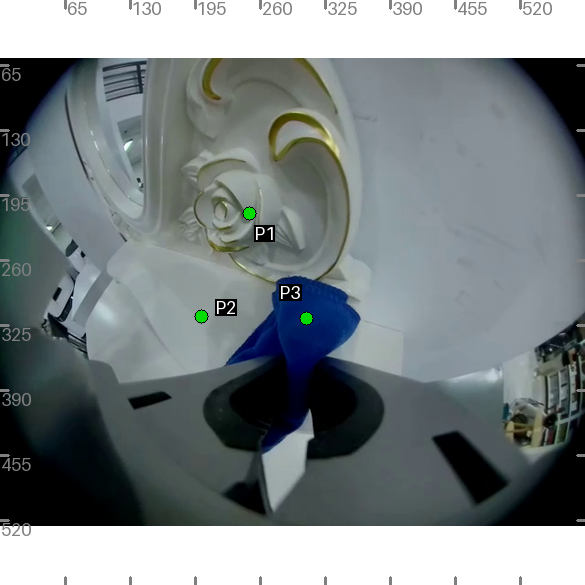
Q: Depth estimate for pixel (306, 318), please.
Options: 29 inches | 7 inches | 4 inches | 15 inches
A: 4 inches
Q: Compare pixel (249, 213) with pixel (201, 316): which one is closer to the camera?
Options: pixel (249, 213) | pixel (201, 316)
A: pixel (249, 213)
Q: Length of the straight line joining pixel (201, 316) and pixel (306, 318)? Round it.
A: 5 inches
